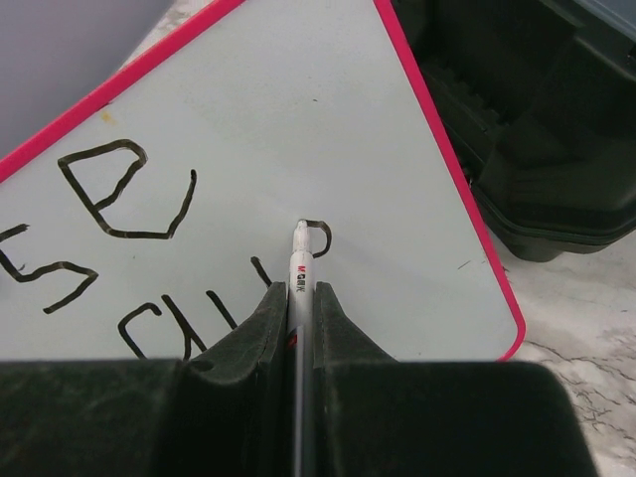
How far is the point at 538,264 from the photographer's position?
313 millimetres

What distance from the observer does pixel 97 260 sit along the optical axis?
0.172 meters

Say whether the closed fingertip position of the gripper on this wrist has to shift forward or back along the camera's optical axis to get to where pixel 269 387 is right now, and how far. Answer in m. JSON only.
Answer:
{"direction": "back", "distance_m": 0.066}

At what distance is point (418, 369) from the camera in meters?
0.035

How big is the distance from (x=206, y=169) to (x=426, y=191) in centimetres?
11.1

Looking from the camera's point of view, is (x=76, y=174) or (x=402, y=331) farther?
(x=402, y=331)

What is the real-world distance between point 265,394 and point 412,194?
14.8 cm

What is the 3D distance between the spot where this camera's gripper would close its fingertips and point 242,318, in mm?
70

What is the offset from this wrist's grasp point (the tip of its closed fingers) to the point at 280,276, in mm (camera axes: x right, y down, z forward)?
(-14, -1, 52)

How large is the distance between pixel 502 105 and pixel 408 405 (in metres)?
0.211

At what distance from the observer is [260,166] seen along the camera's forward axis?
17.4 centimetres

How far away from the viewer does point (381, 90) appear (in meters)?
0.175

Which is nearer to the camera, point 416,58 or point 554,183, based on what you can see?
point 554,183

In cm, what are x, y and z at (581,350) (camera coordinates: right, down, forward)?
(19.4, 8.1, 28.6)

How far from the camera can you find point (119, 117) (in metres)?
0.151

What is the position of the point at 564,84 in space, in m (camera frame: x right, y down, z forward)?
(0.100, -0.064, 0.158)

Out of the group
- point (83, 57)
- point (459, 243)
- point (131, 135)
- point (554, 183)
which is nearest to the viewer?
point (131, 135)

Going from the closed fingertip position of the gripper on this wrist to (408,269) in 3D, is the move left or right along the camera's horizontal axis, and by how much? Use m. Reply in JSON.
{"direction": "right", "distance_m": 0.056}

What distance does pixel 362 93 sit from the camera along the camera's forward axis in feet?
0.567

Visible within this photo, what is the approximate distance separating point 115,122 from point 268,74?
63mm

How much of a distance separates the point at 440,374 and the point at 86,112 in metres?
0.161

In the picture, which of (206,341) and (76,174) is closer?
(76,174)

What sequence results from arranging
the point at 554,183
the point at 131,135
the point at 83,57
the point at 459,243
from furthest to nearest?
the point at 83,57 → the point at 459,243 → the point at 554,183 → the point at 131,135

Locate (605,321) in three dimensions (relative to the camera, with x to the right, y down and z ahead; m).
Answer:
(0.213, 0.060, 0.288)

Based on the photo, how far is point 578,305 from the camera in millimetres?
296

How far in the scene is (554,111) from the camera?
168mm

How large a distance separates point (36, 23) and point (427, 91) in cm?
54.1
